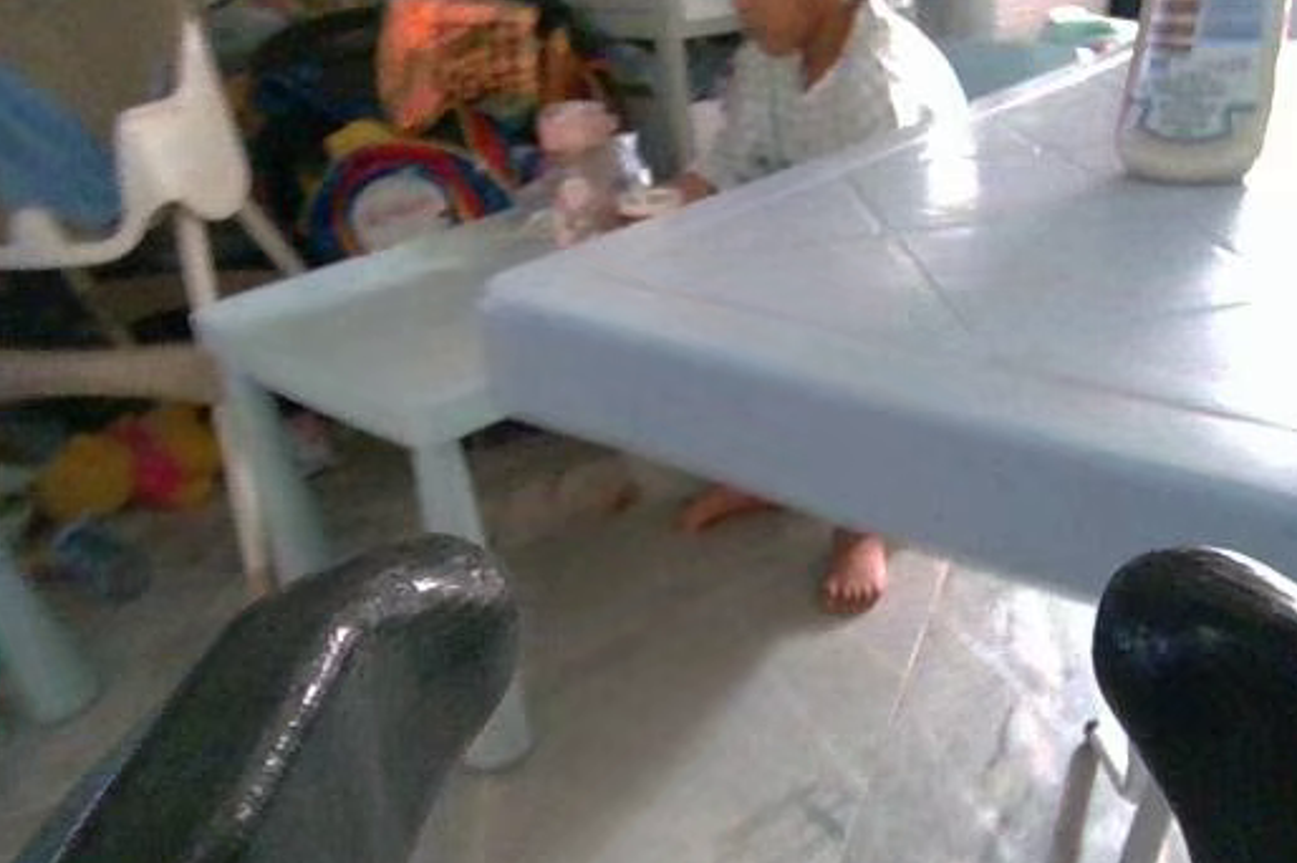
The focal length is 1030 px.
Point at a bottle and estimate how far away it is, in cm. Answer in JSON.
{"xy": [1199, 84], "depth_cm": 41.3}
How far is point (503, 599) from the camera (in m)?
0.099
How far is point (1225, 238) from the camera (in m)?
0.364
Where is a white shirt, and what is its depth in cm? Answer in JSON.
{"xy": [892, 79], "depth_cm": 127.7}
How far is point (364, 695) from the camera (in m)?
0.074
